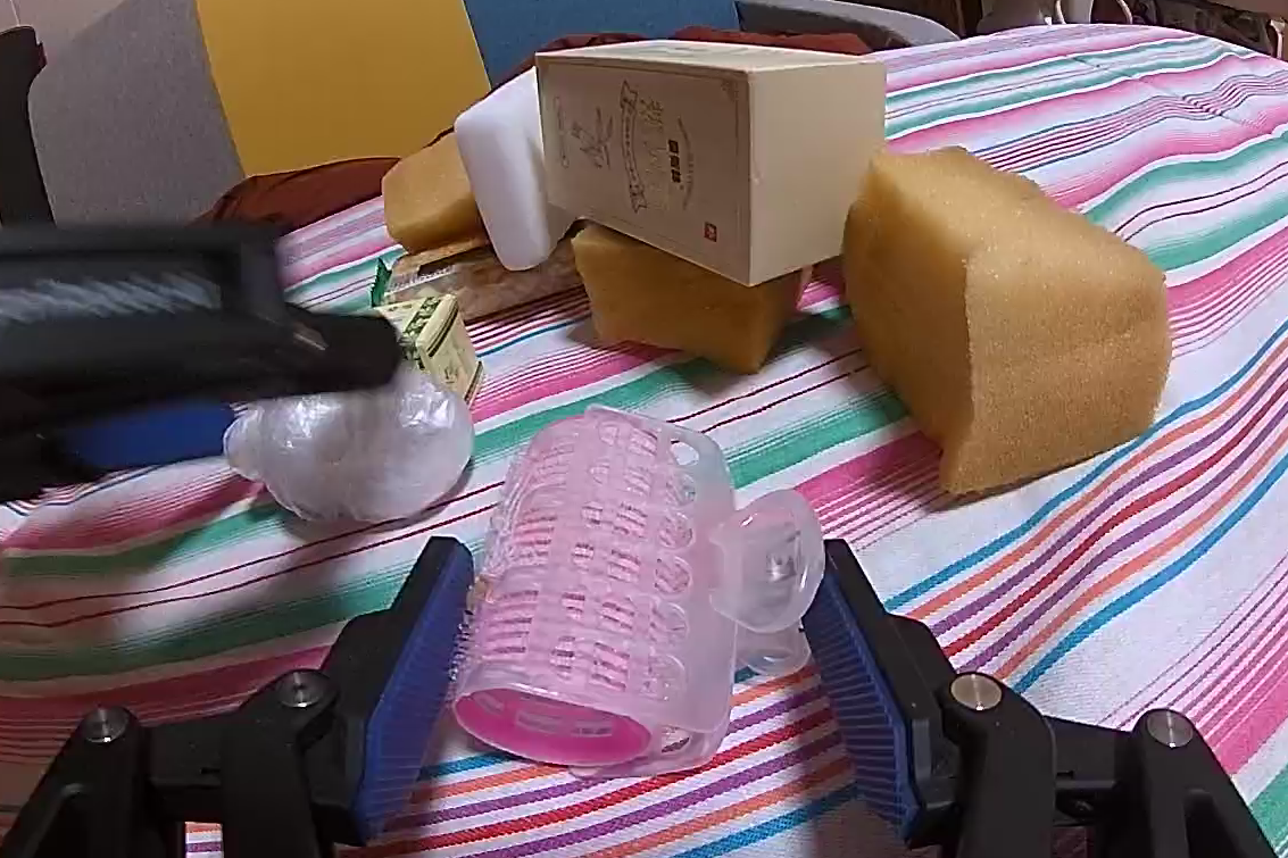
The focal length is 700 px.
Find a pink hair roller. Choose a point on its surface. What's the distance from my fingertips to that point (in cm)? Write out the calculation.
Where the fingertips would meet: pixel (639, 563), depth ≈ 12.9 cm
Pink hair roller: pixel (606, 598), depth ≈ 10.5 cm
Forward = object depth − fingertip depth = 10.5 − 12.9 = -2.4 cm
Right of the fingertips ≈ -0.5 cm
Down from the fingertips ≈ -0.1 cm
Straight-line distance = √(forward² + right² + down²) = √((-2.4)² + (-0.5)² + (-0.1)²) = 2.5 cm
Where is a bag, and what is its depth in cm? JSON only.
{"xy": [362, 444], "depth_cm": 16.0}
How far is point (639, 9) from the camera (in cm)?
89.4
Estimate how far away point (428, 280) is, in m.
0.255
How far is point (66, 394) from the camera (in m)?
0.065
